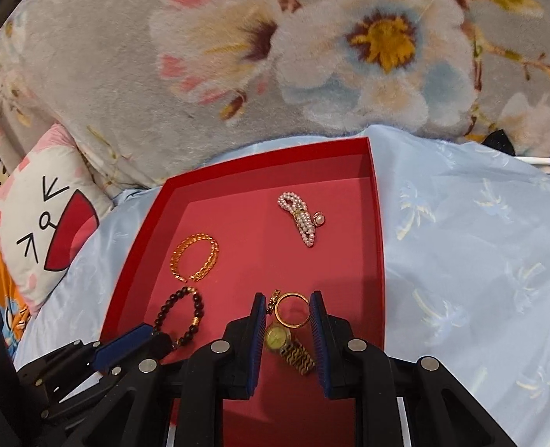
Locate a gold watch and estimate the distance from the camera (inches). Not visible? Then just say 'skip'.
[285, 340], 6.0 in

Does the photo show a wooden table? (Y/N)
N

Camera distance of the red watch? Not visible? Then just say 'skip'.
skip

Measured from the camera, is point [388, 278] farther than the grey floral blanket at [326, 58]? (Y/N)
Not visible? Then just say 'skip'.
N

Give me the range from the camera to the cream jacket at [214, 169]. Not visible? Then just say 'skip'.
skip

